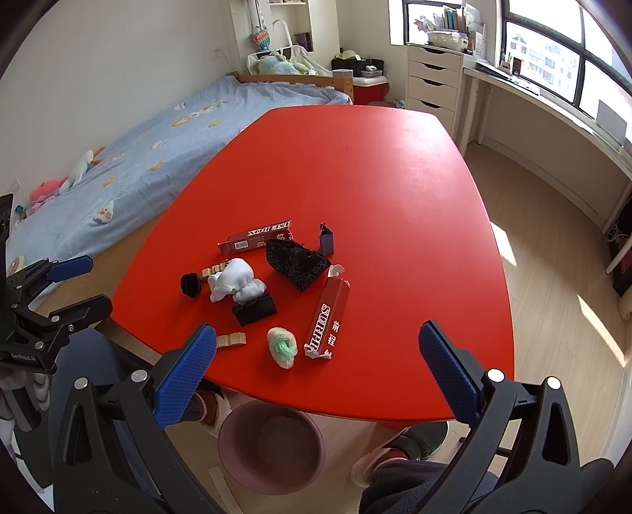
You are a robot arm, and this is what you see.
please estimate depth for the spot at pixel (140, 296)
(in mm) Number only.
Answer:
264
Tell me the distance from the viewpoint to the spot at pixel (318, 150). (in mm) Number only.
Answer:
445
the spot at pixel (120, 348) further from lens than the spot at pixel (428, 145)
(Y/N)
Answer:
N
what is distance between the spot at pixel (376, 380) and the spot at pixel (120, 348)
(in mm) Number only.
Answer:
370
